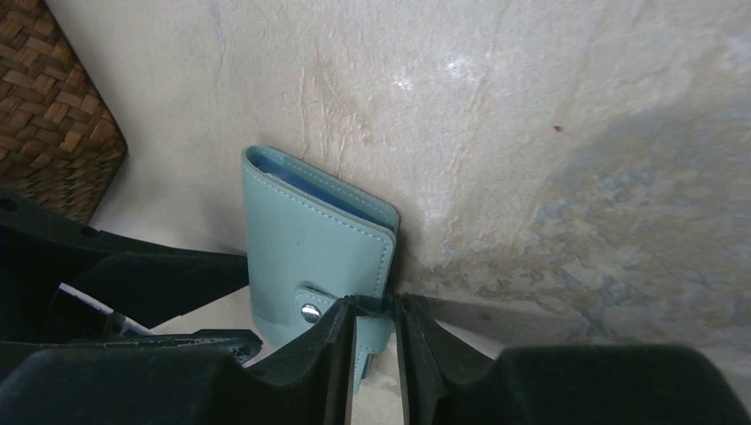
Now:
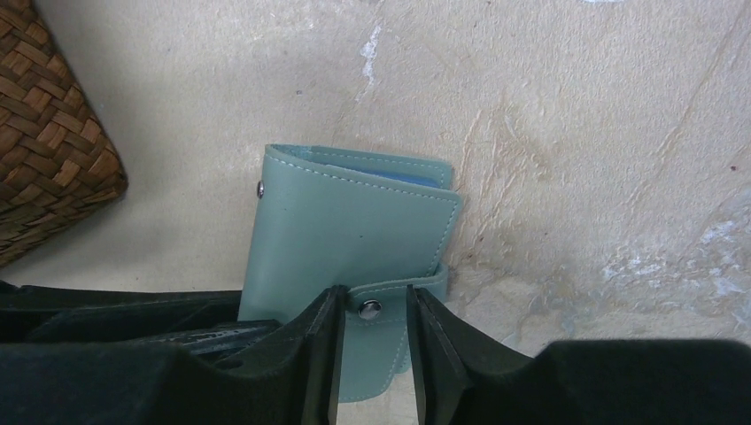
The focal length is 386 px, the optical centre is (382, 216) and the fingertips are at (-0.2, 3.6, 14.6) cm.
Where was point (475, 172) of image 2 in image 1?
[314, 134]
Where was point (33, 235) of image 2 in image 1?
[83, 185]
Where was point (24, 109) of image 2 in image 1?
[32, 94]
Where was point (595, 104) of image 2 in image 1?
[397, 51]
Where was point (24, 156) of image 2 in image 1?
[33, 132]
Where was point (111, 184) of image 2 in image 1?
[111, 146]
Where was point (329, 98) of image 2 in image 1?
[203, 65]
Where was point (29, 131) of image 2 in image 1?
[37, 111]
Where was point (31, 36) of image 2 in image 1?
[38, 31]
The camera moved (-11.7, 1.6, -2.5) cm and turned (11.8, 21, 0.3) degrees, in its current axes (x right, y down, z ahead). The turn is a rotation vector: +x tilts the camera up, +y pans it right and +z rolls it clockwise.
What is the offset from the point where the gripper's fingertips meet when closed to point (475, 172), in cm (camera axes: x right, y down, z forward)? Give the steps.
Same point in image 1: (314, 134)
Lens distortion: small
Without the rotation = (314, 134) rotated by (-11.8, -21, -0.3) degrees = (153, 210)
Shift in x = 153 - 475 = -322 px
Pixels from centre = 153 - 382 = -229 px
Depth = (focal length · move right - pixels from centre · move ahead) / shift = (386 · (-11.7) - (-229) · (-2.5)) / (-322) = (-4516.2 - 572.5) / (-322) = -5088.7 / (-322) = 15.8 cm
Right of the camera = (x - centre x) · depth / focal length = (475 - 382) · 15.8 / 386 = 3.8 cm
Down from the camera = (y - centre y) · depth / focal length = (172 - 216) · 15.8 / 386 = -1.8 cm
From the fingertips = (right, down, depth) - fingertips = (3.8, -1.8, 15.8) - (-0.2, 3.6, 14.6) = (4.0, -5.4, 1.2) cm
Would closing now pinch that exact spot? no
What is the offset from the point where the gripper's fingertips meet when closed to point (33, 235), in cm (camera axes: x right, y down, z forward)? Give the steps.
Same point in image 1: (83, 185)
Lens distortion: small
Without the rotation = (83, 185) rotated by (-11.8, -21, -0.3) degrees = (-258, 274)
Shift in x = -258 - 33 = -291 px
Pixels from centre = -258 - 382 = -640 px
Depth = (focal length · move right - pixels from centre · move ahead) / shift = (386 · (-11.7) - (-640) · (-2.5)) / (-291) = (-4516.2 - 1600) / (-291) = -6116.2 / (-291) = 21.0 cm
Right of the camera ≈ -19.3 cm
Down from the camera ≈ 1.1 cm
From the fingertips = (right, down, depth) - fingertips = (-19.3, 1.1, 21.0) - (-0.2, 3.6, 14.6) = (-19.1, -2.5, 6.4) cm
Would closing now pinch that exact spot? no
